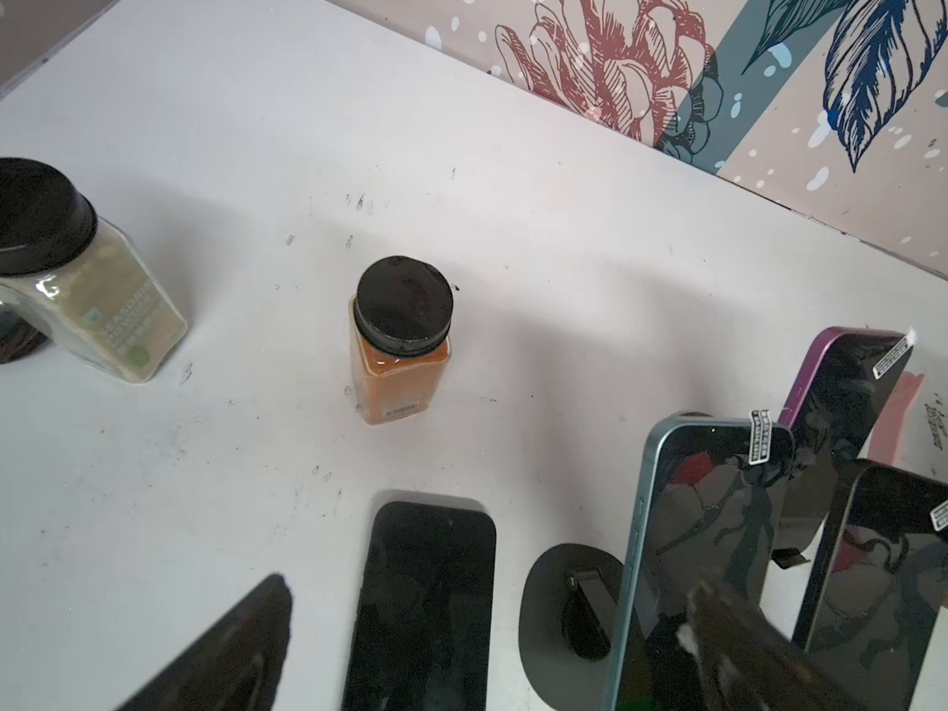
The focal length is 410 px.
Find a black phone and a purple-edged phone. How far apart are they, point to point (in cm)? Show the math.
Black phone: at (418, 663), depth ≈ 21.0 cm
Purple-edged phone: at (853, 363), depth ≈ 21.5 cm
Difference in the image plane ≈ 26.8 cm
Depth difference = 21.5 − 21.0 = 0.5 cm
Straight-line distance = √(difference in the image plane² + depth difference²) = √(26.8² + 0.5²) = 26.8 cm
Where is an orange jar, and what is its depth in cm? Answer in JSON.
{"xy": [402, 302], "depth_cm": 17.7}
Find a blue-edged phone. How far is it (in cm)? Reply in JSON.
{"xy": [707, 498], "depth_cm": 16.4}
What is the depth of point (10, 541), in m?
0.19
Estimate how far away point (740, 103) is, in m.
0.45
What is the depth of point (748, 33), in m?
0.40
